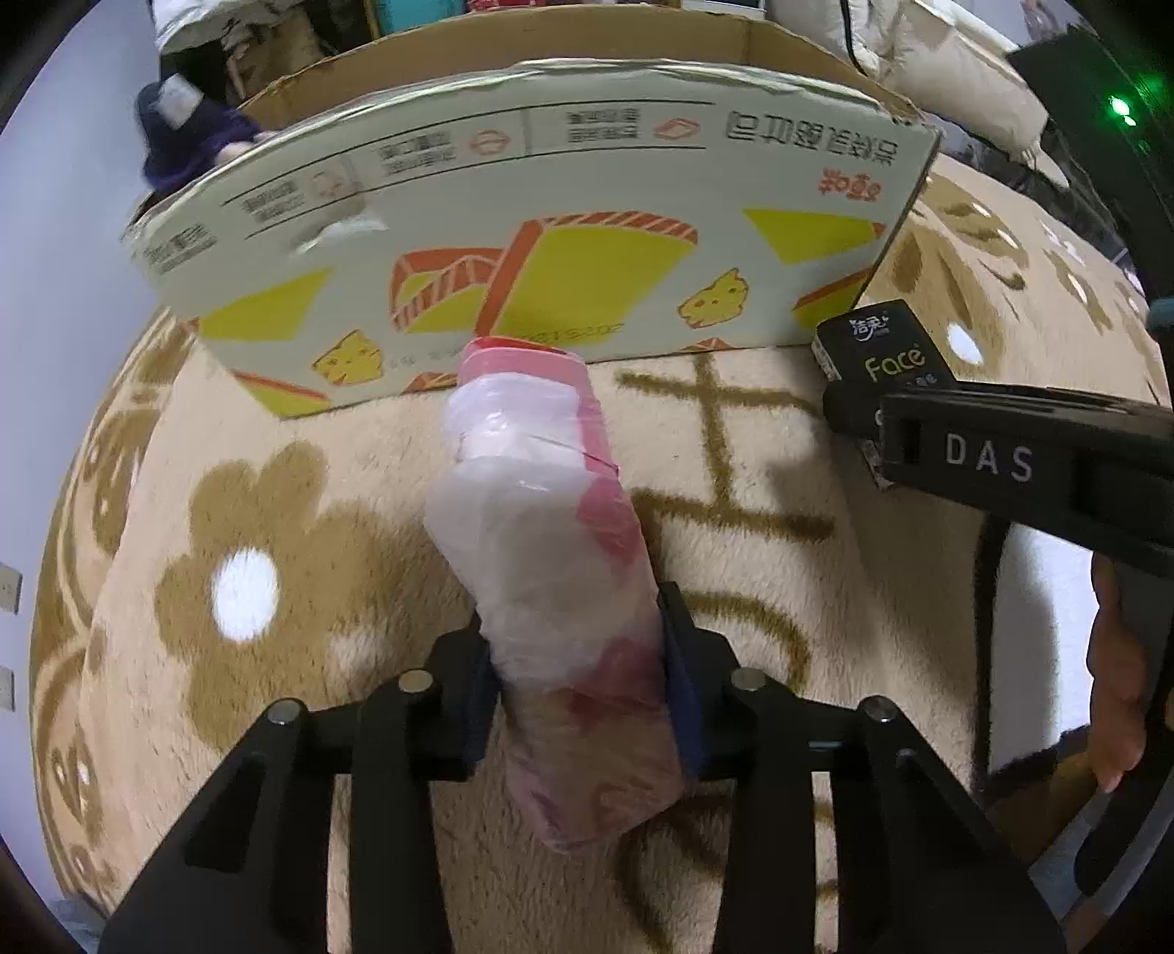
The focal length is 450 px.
How wide should I open the fingers to get around the pink plastic-wrapped roll at 555,588 (millimetres)? No need to be exact. -> 42 mm.
Which is further off, the beige patterned rug at 293,528 or the pink plastic-wrapped roll at 555,588? -> The beige patterned rug.
